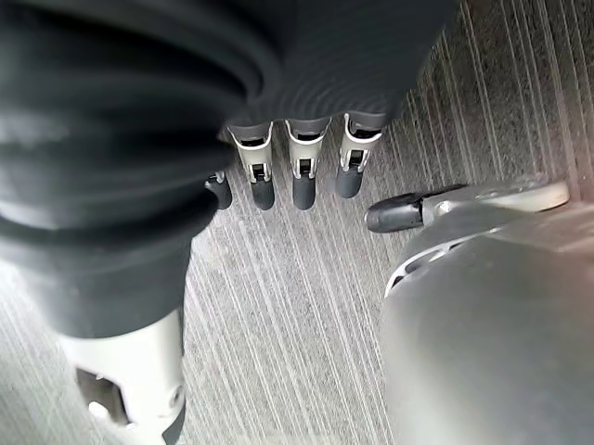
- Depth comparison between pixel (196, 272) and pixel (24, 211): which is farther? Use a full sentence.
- Of the two, pixel (196, 272) and pixel (24, 211), the farther is pixel (196, 272).
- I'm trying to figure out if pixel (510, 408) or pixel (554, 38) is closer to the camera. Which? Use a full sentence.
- Comparing how far pixel (510, 408) and pixel (554, 38) are from the camera, the nearer is pixel (510, 408).
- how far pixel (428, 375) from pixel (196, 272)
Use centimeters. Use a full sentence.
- The straight-line distance between pixel (428, 375) and pixel (196, 272) is 73.3 centimeters.
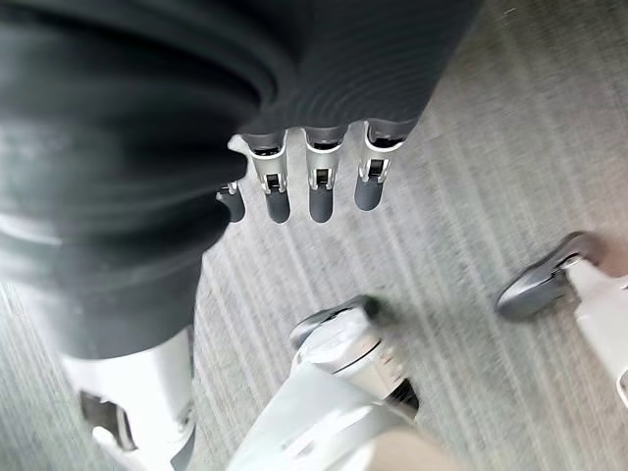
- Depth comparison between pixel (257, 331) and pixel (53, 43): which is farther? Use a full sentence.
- Of the two, pixel (257, 331) and pixel (53, 43), the farther is pixel (257, 331).
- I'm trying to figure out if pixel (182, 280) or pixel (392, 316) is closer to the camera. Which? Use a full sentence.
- Comparing how far pixel (182, 280) and pixel (392, 316) are from the camera, the nearer is pixel (182, 280).
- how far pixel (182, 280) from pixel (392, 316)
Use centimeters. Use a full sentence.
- The straight-line distance between pixel (182, 280) and pixel (392, 316) is 62.9 centimeters.
